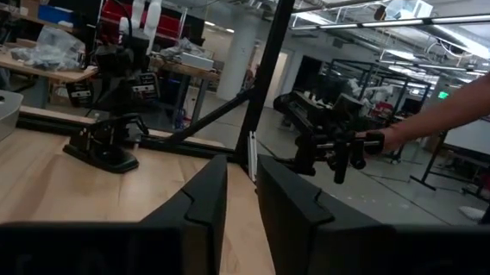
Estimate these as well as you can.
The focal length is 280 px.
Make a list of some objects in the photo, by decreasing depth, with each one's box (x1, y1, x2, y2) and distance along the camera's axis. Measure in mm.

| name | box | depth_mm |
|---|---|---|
| blue box | [38, 5, 73, 23] | 3683 |
| clear plastic bag | [160, 38, 208, 58] | 2691 |
| clear plastic bag | [11, 26, 85, 72] | 1814 |

